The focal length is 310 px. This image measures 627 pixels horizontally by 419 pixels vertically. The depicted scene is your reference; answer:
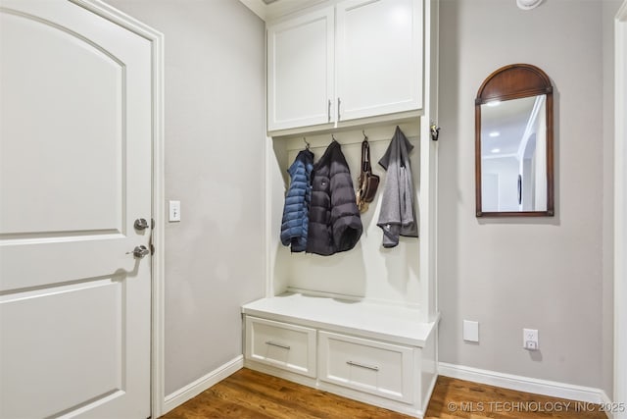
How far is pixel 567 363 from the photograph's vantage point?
1.82 m

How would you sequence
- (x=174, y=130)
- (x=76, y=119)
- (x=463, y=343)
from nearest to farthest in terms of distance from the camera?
(x=76, y=119) → (x=174, y=130) → (x=463, y=343)

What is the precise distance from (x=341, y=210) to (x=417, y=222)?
0.52 m

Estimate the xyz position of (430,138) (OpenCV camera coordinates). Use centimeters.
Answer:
(71, -43, 190)

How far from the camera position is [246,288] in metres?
2.24

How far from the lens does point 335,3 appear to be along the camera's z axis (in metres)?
2.09

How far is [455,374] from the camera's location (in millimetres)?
2062

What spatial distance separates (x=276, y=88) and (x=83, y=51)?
49.0 inches

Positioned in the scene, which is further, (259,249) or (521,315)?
(259,249)

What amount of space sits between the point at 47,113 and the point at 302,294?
191 cm

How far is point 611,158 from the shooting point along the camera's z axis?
5.38 ft

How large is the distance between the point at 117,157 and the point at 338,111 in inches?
51.9

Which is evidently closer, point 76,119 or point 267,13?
point 76,119

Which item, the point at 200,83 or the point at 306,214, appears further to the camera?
the point at 306,214

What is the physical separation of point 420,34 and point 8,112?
1975 millimetres

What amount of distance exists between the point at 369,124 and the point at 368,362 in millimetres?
1471

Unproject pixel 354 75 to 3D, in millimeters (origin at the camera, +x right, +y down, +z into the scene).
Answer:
(263, -870, 2031)

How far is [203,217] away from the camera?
6.23 ft

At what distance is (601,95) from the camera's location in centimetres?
175

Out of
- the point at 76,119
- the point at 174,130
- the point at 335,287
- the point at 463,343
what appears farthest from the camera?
the point at 335,287

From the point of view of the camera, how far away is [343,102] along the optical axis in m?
2.07

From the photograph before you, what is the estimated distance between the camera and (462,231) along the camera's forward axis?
6.77 feet

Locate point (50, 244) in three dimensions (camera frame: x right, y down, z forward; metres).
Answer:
(-1.05, 0.14, 1.25)
